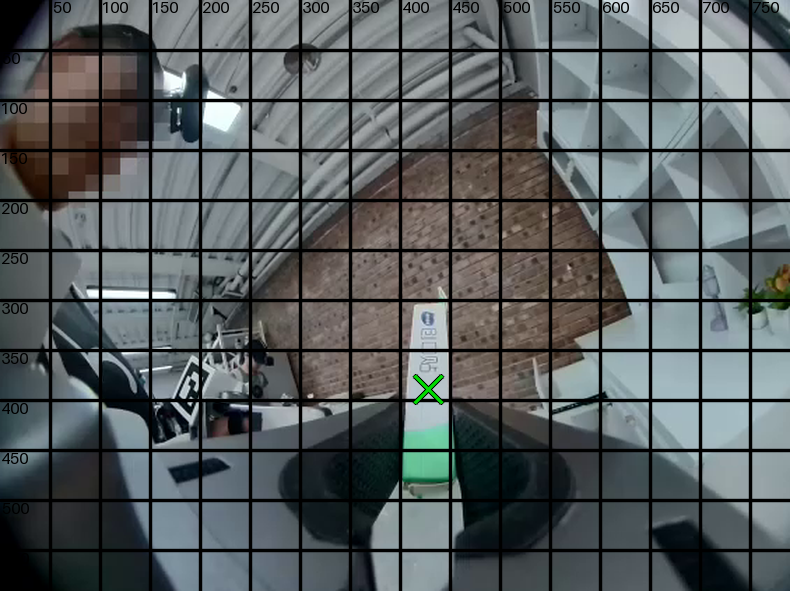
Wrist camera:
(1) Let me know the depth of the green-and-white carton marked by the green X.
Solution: 10.7 cm
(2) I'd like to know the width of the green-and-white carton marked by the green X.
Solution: 2.3 cm
